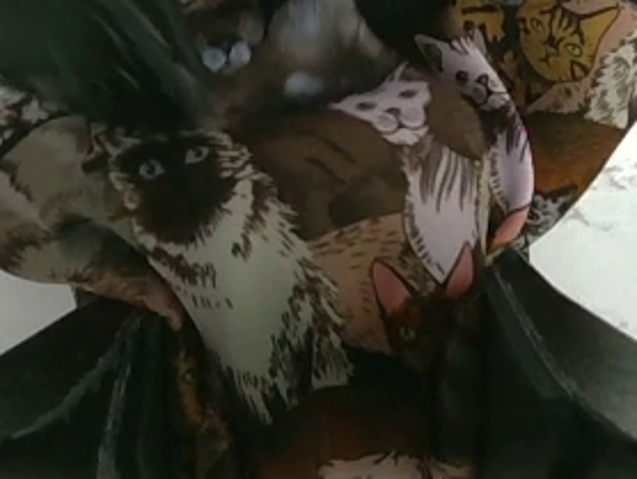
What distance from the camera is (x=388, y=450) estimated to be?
0.382ft

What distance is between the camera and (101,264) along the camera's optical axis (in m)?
0.11

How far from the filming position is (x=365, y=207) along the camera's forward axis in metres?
0.11

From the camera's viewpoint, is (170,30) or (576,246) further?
(576,246)

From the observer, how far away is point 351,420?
0.378 ft

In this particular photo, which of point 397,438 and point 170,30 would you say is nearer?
point 170,30

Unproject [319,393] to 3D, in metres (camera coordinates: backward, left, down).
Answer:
(-0.114, 0.000, 0.019)

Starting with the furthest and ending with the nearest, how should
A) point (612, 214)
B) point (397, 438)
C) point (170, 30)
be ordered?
point (612, 214) > point (397, 438) > point (170, 30)

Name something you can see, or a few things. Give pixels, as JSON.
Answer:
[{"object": "rolled tie", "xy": [312, 166]}]

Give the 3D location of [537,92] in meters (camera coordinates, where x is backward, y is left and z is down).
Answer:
(-0.127, -0.031, -0.021)

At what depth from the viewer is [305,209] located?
10.6 cm

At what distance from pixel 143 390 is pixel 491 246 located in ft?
0.18

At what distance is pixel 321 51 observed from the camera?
0.374 feet

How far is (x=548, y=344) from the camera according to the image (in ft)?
0.30

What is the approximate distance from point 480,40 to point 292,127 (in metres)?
0.04

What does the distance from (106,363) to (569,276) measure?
0.10 metres

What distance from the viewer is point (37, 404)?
8.0 centimetres
